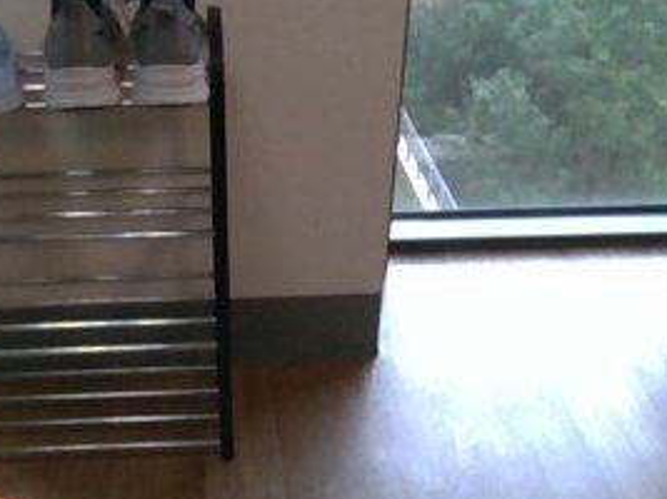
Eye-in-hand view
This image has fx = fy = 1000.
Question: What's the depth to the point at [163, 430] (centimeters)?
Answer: approx. 125.8 cm

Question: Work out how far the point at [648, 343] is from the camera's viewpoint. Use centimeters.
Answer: approx. 149.5 cm

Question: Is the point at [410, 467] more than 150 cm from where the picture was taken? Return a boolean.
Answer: false

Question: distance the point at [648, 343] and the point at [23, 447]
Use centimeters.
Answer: approx. 90.2 cm

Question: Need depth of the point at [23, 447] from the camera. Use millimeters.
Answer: approx. 1209 mm

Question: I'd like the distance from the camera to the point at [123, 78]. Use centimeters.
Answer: approx. 114.6 cm

